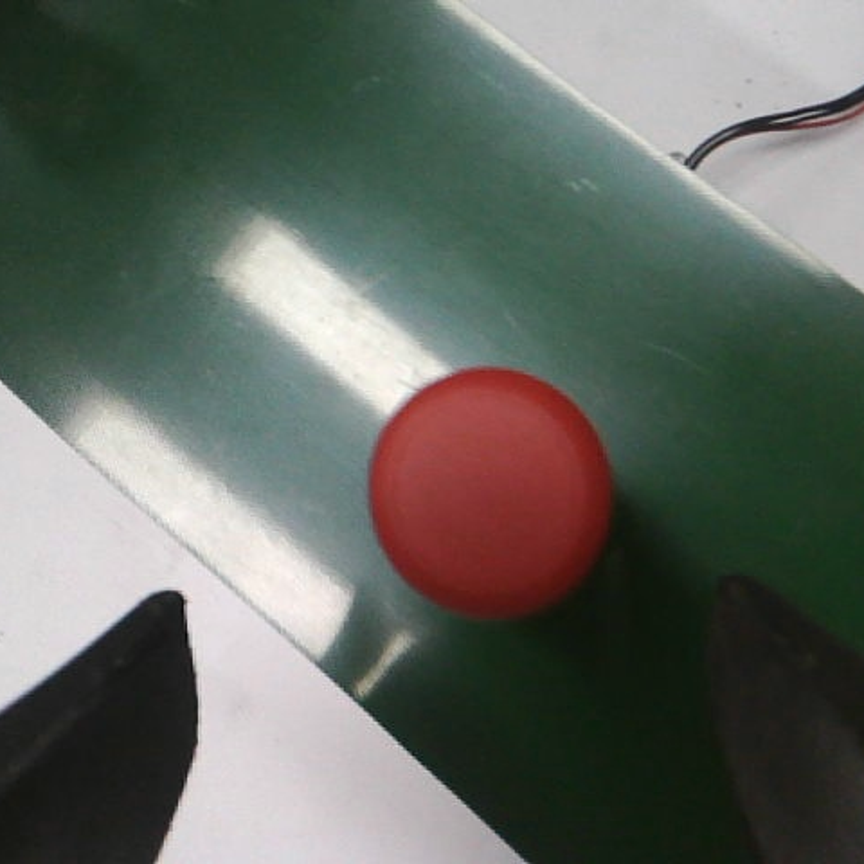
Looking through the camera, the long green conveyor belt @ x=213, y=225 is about 8.9in away.
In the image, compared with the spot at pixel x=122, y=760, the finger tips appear higher.
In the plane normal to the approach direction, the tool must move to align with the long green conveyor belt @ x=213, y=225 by 2.5in to the left and 1.4in up.
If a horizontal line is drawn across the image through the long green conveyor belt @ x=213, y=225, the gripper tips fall below it.
